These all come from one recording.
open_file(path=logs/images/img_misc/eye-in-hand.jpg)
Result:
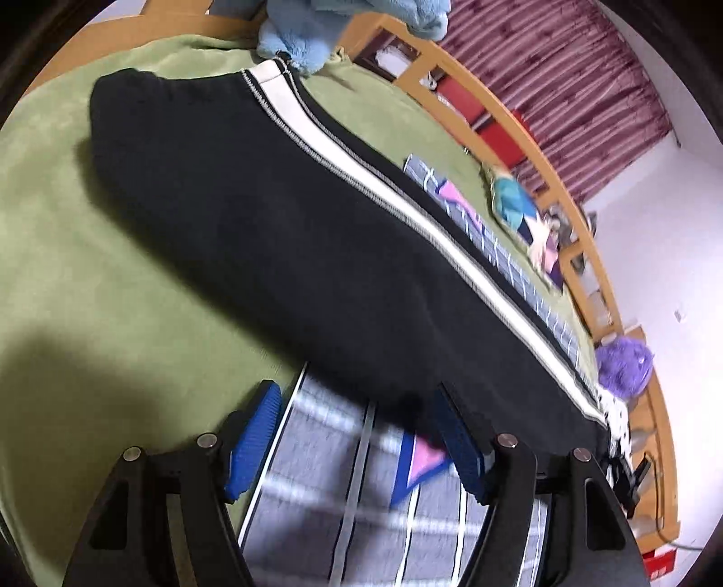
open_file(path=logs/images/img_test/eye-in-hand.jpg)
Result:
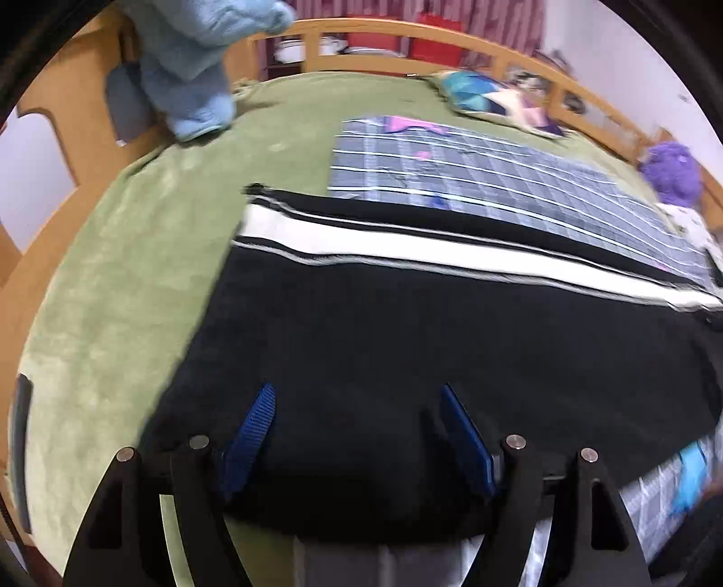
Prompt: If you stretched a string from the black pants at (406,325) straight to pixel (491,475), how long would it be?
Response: approx 10.4 centimetres

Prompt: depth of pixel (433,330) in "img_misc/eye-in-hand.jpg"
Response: I'd say 17.3 centimetres.

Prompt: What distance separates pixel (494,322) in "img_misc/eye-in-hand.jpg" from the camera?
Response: Estimated at 25.1 centimetres.

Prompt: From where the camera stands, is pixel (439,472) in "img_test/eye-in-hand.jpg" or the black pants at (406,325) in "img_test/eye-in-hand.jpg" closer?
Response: It's pixel (439,472) in "img_test/eye-in-hand.jpg".

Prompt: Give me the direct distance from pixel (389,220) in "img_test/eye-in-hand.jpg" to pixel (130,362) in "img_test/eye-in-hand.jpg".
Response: 21.7 centimetres

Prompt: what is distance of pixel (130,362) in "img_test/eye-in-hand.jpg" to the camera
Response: The depth is 14.1 centimetres.

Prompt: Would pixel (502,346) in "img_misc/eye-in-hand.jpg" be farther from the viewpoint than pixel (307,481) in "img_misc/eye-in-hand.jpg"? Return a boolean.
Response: true

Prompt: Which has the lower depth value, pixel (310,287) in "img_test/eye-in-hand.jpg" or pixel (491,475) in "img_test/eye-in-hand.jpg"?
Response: That's pixel (491,475) in "img_test/eye-in-hand.jpg".

